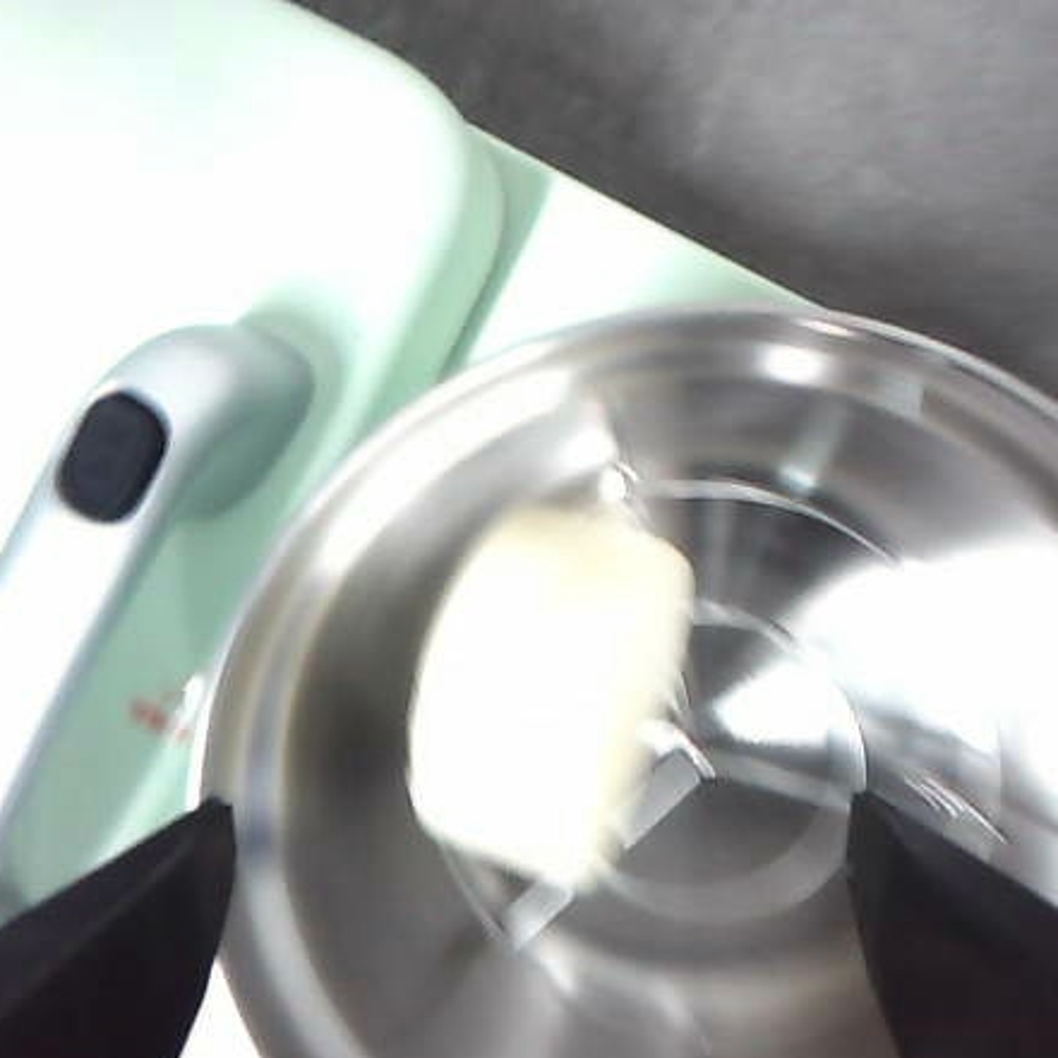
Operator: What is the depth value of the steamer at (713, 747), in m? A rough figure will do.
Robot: about 0.20 m
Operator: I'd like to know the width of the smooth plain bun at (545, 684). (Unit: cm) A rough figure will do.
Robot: about 4 cm
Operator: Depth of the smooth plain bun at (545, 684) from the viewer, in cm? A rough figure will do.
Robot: about 18 cm
